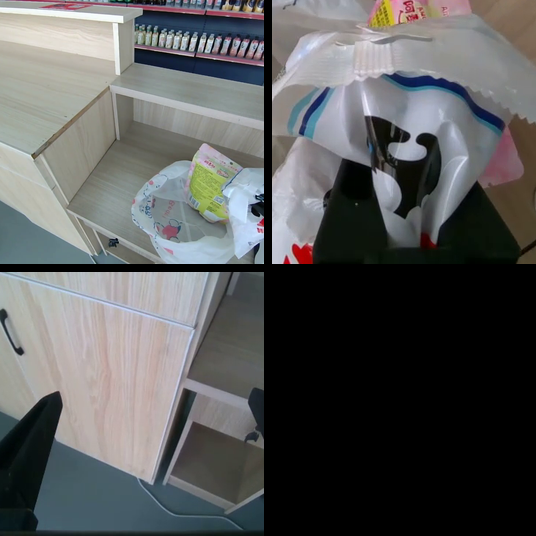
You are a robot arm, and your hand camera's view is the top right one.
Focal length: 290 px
which one is more distant point (x=496, y=4) or the pouch located at (x=419, y=3)
Point (x=496, y=4).
which one is more distant point (x=530, y=132) or point (x=452, y=7)
Point (x=530, y=132).
which one is more distant point (x=530, y=5) or point (x=378, y=15)
Point (x=530, y=5).
